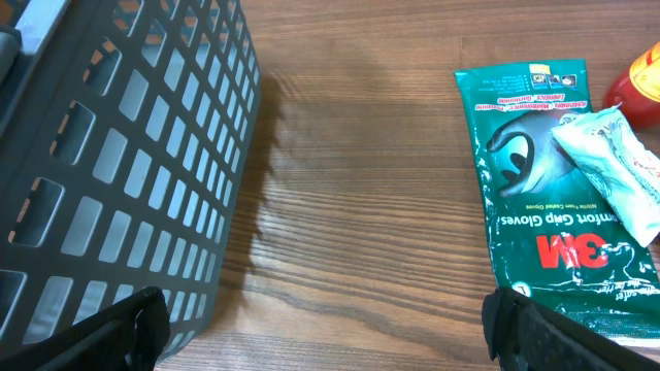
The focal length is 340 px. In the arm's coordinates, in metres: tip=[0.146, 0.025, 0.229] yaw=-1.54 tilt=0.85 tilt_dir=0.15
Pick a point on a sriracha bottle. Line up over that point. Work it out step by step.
Sriracha bottle: pixel (633, 92)
Where the gripper would land: (364, 316)
Error right in the picture ~ 0.268 m
Error up in the picture ~ 0.204 m
Picture right, in the arm's axes = (cos(yaw), sin(yaw)) = (cos(-1.54), sin(-1.54)) = (0.031, -1.000)
Picture up, in the arm's axes = (-sin(yaw), cos(yaw)) = (1.000, 0.031)
Move = error right * picture right + error up * picture up = 0.268 * (0.031, -1.000) + 0.204 * (1.000, 0.031) = (0.212, -0.262) m
New position = tip + move = (0.146, 0.025) + (0.212, -0.262) = (0.358, -0.237) m
Length of the move = sqrt(0.212**2 + (-0.262)**2) = 0.337 m
Already lined up (within 0.02 m)? 0.337 >= 0.02, so no
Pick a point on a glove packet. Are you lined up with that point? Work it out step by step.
Glove packet: pixel (569, 259)
Where the gripper would land: (364, 316)
Error right in the picture ~ 0.188 m
Error up in the picture ~ 0.049 m
Picture right, in the arm's axes = (cos(yaw), sin(yaw)) = (cos(-1.54), sin(-1.54)) = (0.031, -1.000)
Picture up, in the arm's axes = (-sin(yaw), cos(yaw)) = (1.000, 0.031)
Move = error right * picture right + error up * picture up = 0.188 * (0.031, -1.000) + 0.049 * (1.000, 0.031) = (0.055, -0.186) m
New position = tip + move = (0.146, 0.025) + (0.055, -0.186) = (0.201, -0.161) m
Length of the move = sqrt(0.055**2 + (-0.186)**2) = 0.194 m
Lined up (within 0.02 m)? 0.194 >= 0.02, so no
